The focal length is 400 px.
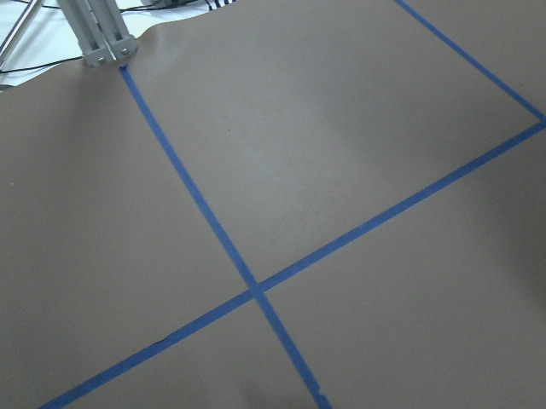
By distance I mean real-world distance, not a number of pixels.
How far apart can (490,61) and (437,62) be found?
0.227ft

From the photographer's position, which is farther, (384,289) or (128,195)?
(128,195)

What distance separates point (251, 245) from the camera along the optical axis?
0.400m

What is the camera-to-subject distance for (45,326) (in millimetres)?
368

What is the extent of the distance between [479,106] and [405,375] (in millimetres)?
328

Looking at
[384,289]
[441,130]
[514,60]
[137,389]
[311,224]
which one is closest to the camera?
[137,389]

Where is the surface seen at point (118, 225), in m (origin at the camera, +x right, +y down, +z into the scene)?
(-0.163, 0.020, 0.416)

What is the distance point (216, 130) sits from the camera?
0.472 metres

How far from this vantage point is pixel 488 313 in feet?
1.180

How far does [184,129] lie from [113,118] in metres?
0.093

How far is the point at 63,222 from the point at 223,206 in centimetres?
17.0

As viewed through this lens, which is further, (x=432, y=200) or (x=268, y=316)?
(x=432, y=200)

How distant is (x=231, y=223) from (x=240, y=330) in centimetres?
10.9

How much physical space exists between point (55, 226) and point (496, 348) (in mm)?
443

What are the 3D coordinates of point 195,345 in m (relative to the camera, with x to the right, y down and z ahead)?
(-0.069, 0.125, 0.355)

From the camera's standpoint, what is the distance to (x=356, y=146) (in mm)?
454

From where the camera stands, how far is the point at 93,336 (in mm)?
362

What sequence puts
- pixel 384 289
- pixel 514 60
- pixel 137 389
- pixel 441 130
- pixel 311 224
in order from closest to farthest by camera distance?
pixel 137 389
pixel 384 289
pixel 311 224
pixel 441 130
pixel 514 60

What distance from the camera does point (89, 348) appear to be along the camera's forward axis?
0.357 meters

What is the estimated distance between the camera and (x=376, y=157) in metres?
0.446

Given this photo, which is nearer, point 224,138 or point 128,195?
point 128,195

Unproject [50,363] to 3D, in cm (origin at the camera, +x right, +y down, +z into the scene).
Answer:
(-19.8, 14.0, 35.2)

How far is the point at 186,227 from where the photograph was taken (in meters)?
0.411
